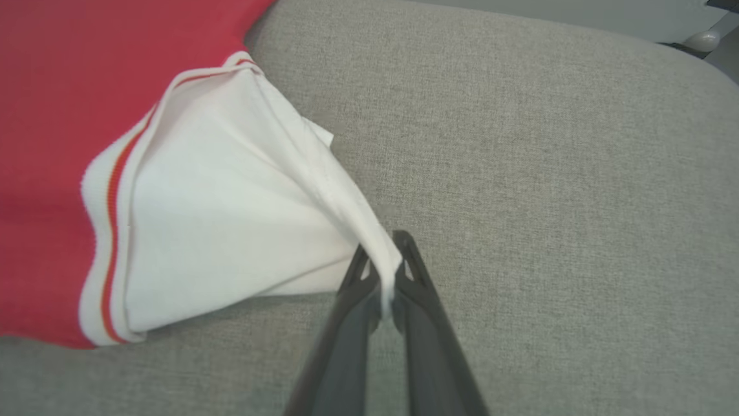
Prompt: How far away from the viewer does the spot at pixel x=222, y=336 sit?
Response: Maybe 13.9 cm.

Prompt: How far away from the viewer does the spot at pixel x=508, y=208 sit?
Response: Maybe 16.9 cm.

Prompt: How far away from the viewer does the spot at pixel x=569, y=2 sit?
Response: Maybe 39.0 cm.

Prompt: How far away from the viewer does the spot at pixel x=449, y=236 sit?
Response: Maybe 16.1 cm.

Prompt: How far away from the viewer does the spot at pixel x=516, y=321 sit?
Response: Maybe 15.1 cm.

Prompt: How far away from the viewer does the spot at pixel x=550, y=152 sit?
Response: Maybe 18.3 cm.

